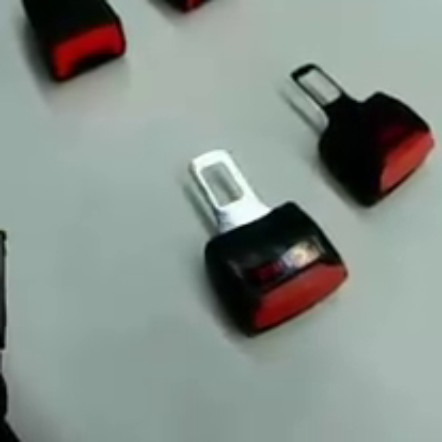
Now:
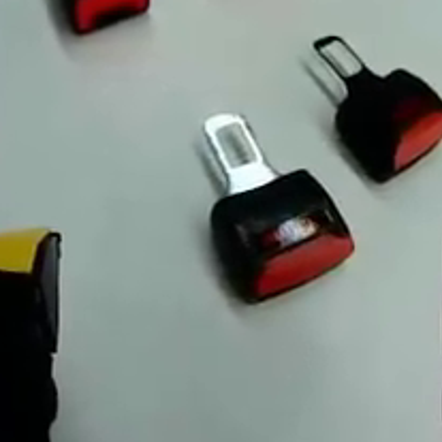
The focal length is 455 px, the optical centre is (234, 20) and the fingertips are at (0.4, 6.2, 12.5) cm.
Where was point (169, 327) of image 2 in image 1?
[172, 365]
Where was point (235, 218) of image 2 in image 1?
[228, 255]
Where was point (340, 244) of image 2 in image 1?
[333, 272]
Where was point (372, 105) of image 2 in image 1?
[354, 131]
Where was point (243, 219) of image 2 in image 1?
[236, 255]
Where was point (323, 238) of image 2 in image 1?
[316, 267]
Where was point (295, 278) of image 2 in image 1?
[292, 309]
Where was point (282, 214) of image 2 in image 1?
[275, 247]
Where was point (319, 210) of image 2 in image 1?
[309, 240]
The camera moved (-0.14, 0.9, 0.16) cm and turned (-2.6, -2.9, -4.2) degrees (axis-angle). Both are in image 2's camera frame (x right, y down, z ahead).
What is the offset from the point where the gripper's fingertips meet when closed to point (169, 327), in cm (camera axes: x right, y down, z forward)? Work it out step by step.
Same point in image 1: (172, 365)
Lens distortion: too large to triangulate
Depth by eye ≈ 15.8 cm
Right of the camera ≈ -2.7 cm
Down from the camera ≈ 12.9 cm
Offset = (right, down, depth) − fingertips = (-2.7, 12.9, 15.8) − (0.4, 6.2, 12.5) = (-3.1, 6.7, 3.3) cm
Between the fingers? no
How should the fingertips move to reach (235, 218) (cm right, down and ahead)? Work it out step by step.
Same point in image 1: (228, 255)
Lens distortion: too large to triangulate
Depth by eye ≈ 17.6 cm
Right of the camera ≈ 0.1 cm
Down from the camera ≈ 8.2 cm
Offset = (right, down, depth) − fingertips = (0.1, 8.2, 17.6) − (0.4, 6.2, 12.5) = (-0.3, 2.0, 5.1) cm
Between the fingers? no
